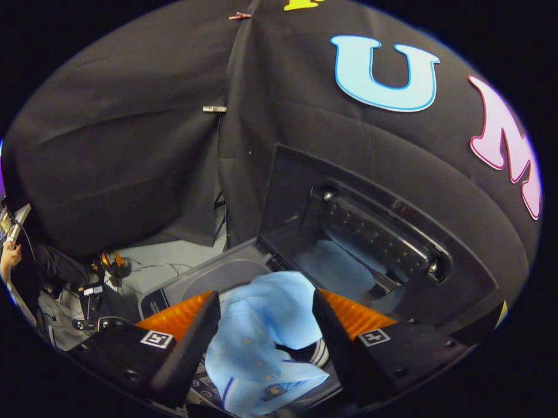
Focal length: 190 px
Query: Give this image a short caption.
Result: Gripper at light blue cloth
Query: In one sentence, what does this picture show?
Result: A wide-angle view from a gripper shows light blue cloth between its jaws, in front of a black case-like object and black curtains.
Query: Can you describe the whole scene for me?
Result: A gripper with two dark arms and orange parts is at a piece of light blue cloth, with an open black case-like object behind it. Black fabric hangs all around, with large colourful letters on it at the upper right. On the left there is a patch of grey floor with cables and other equipment, and part of a person's arm at the edge.
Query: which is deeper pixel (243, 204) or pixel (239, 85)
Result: Pixel (243, 204).
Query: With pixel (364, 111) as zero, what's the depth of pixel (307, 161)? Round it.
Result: -17 centimeters.
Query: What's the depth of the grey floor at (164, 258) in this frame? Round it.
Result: 102 centimeters.
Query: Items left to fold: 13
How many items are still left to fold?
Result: There are 13 items left to fold.
